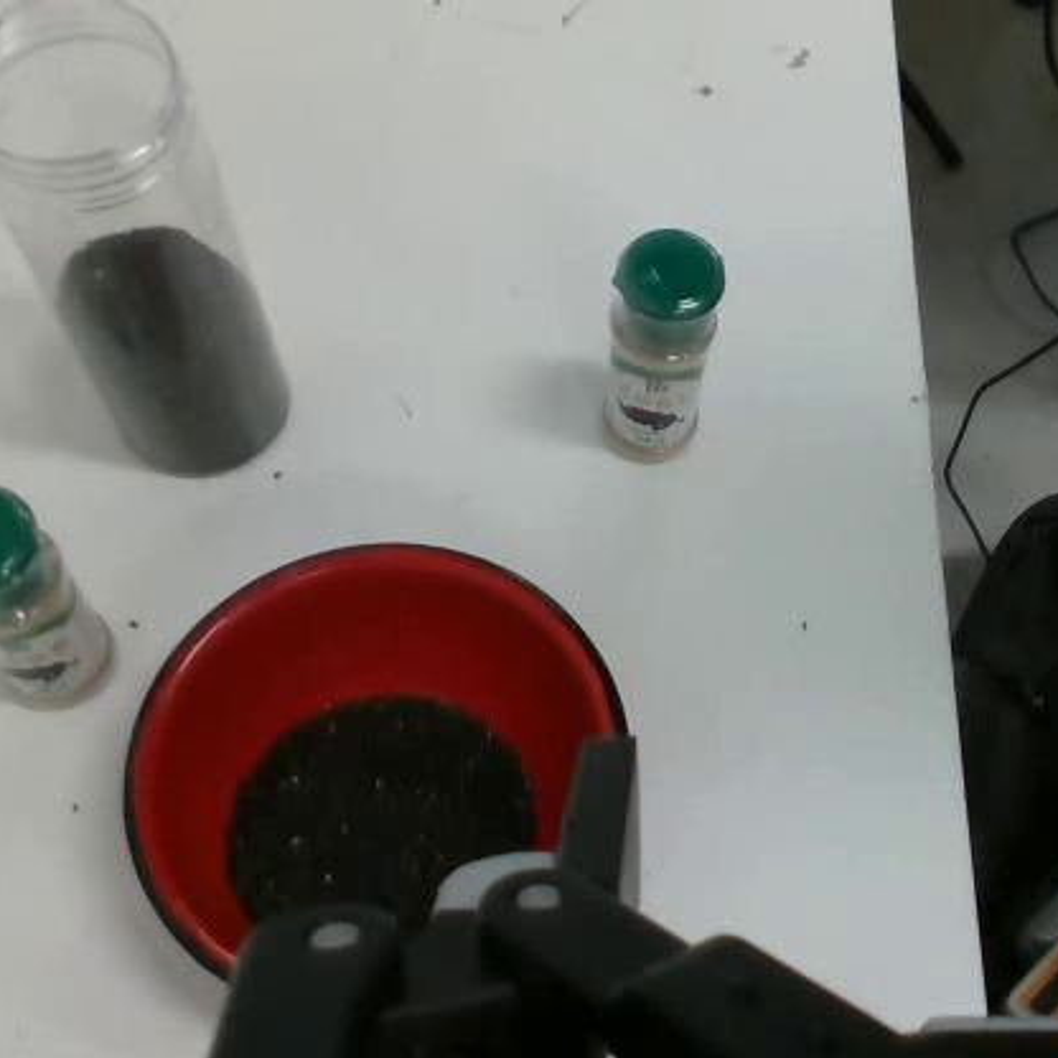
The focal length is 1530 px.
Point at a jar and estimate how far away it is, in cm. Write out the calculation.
Position in the image: (72, 100)
Edges: (37, 277), (219, 192)
Size in the image = sqrt((219 - 37)^2 + (277 - 192)^2) = 201 px
True size ≈ 6.0 cm
Distance from the camera = focal length * true size / size in the image = 1530 * 6.0 / 201 = 45.7 cm
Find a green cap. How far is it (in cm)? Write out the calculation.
Position in the image: (670, 273)
Edges: (614, 275), (723, 275)
Size in the image = 723 - 614 = 109 px
True size ≈ 3.7 cm
Distance from the camera = focal length * true size / size in the image = 1530 * 3.7 / 109 = 51.9 cm
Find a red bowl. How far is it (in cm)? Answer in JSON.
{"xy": [349, 624], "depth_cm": 52.9}
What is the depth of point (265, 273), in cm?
62.0
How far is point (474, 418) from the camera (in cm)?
60.4
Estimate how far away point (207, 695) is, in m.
0.503
